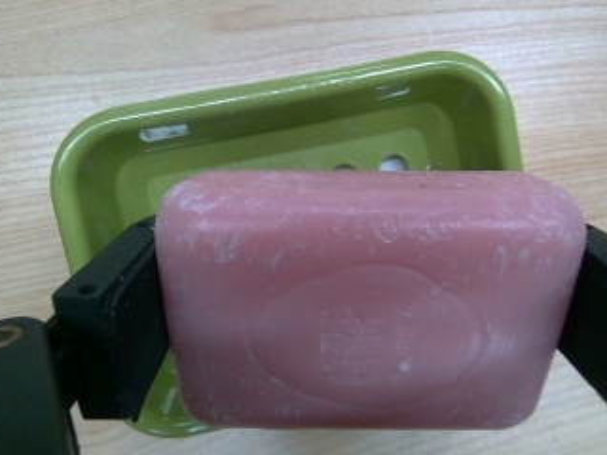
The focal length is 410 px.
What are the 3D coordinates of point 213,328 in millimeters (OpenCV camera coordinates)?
(-17, 19, 79)

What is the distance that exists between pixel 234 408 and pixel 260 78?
107mm

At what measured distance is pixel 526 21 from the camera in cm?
14.7

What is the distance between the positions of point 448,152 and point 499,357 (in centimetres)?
8.1

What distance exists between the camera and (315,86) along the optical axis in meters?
0.108

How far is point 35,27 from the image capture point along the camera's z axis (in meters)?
0.140

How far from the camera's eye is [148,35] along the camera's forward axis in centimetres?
14.1

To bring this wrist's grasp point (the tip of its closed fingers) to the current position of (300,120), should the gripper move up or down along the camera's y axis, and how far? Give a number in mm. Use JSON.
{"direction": "up", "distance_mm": 40}

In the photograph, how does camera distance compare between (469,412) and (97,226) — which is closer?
(469,412)

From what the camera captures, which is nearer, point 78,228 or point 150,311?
point 150,311

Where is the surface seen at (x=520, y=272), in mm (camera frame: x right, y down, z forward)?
(38, 8, 71)

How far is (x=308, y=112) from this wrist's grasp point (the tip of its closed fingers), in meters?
0.044

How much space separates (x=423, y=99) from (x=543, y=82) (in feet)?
0.182

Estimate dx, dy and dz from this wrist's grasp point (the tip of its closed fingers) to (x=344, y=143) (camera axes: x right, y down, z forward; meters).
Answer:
(0.001, -0.036, 0.023)

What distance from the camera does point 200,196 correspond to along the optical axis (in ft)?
0.244

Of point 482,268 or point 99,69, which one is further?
point 99,69

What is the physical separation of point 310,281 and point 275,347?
0.016 m

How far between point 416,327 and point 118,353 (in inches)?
2.05

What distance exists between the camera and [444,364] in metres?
0.078

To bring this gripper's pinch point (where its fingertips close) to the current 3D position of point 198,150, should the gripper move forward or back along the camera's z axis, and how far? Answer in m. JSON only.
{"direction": "forward", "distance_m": 0.018}

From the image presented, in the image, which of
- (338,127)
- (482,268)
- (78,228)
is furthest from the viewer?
(338,127)

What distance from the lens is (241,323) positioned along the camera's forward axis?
77mm

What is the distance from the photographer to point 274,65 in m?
0.144

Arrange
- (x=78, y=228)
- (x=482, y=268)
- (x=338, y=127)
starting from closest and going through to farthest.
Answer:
(x=482, y=268)
(x=78, y=228)
(x=338, y=127)

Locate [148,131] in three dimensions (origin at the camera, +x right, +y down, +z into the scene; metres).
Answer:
(-0.042, -0.026, 0.114)

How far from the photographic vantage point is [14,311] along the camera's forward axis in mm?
145
